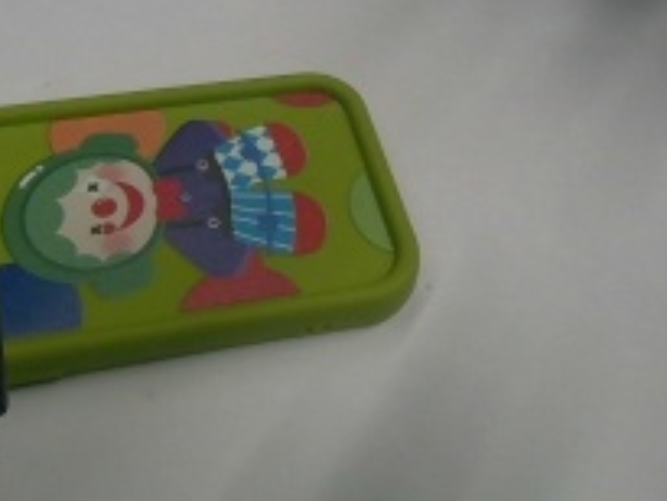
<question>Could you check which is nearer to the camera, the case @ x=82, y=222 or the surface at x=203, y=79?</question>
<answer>The case @ x=82, y=222.</answer>
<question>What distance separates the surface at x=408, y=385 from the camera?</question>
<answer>~16.4 cm.</answer>
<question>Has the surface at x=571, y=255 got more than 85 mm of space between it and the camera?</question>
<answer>Yes.</answer>
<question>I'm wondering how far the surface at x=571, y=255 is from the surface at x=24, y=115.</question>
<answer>~14.9 cm.</answer>
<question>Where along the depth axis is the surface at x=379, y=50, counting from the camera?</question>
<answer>~22.7 cm.</answer>
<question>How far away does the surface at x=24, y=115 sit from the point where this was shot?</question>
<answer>~17.8 cm.</answer>
